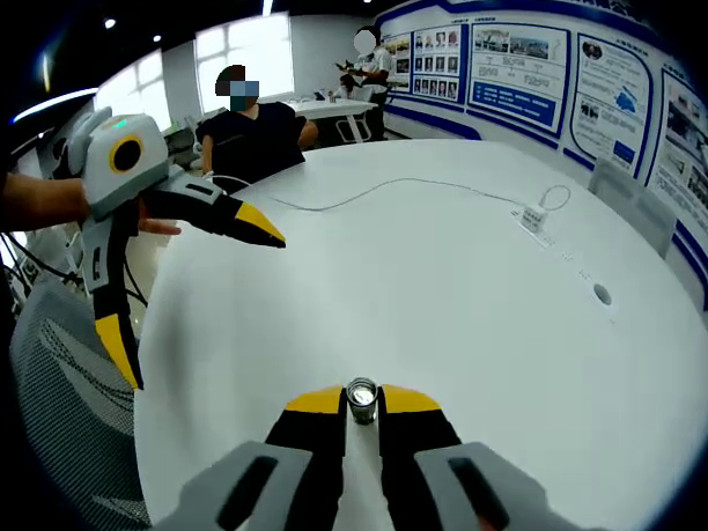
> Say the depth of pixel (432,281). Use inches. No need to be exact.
10 in
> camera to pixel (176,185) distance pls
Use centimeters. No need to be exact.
16 cm
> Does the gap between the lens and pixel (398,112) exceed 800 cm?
no
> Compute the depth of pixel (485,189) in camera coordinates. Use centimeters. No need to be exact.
43 cm
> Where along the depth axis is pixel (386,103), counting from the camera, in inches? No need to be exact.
141 in
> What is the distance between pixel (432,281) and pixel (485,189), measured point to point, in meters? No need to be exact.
0.31 m
